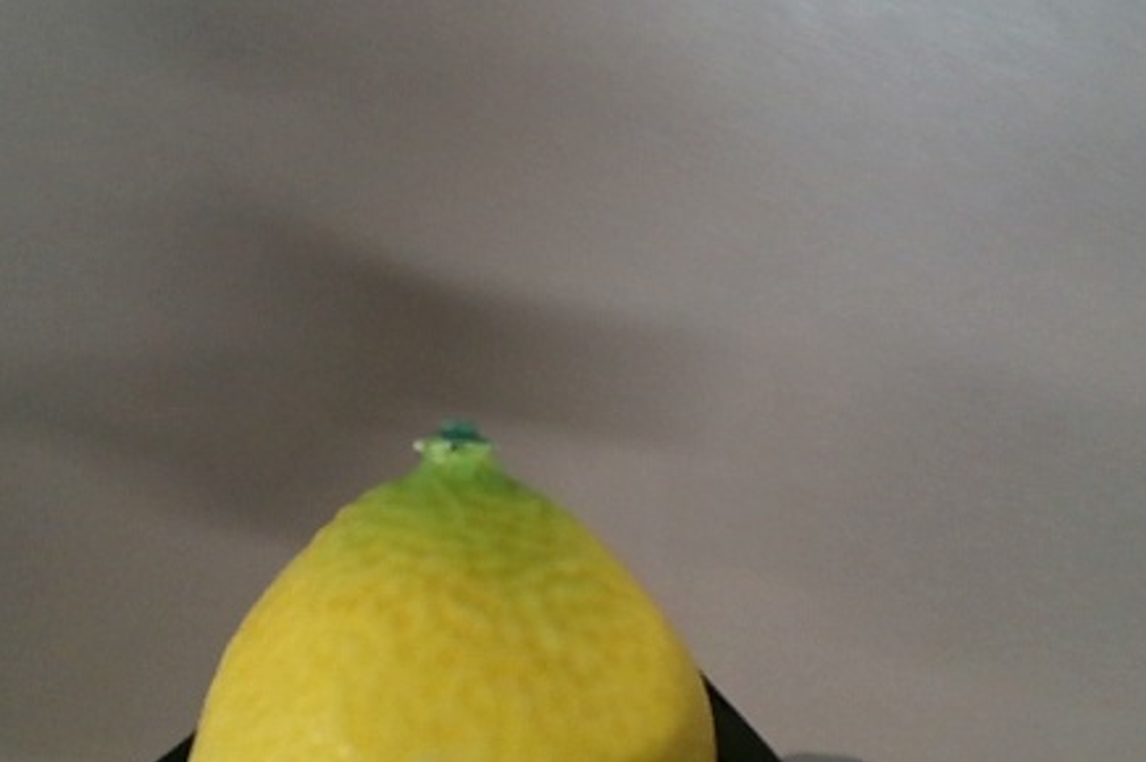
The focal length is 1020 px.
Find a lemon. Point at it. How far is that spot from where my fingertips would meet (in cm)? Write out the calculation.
Where the fingertips would meet: at (486, 681), depth ≈ 16.4 cm
Lemon: at (456, 739), depth ≈ 9.1 cm
Forward = object depth - fingertip depth = 9.1 - 16.4 = -7.3 cm
Right of the fingertips ≈ 0.2 cm
Down from the fingertips ≈ -2.1 cm
Total distance = √(forward² + right² + down²) = √((-7.3)² + 0.2² + (-2.1)²) = 7.6 cm
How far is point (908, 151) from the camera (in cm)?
23.1
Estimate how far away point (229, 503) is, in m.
0.27
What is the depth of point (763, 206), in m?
0.24
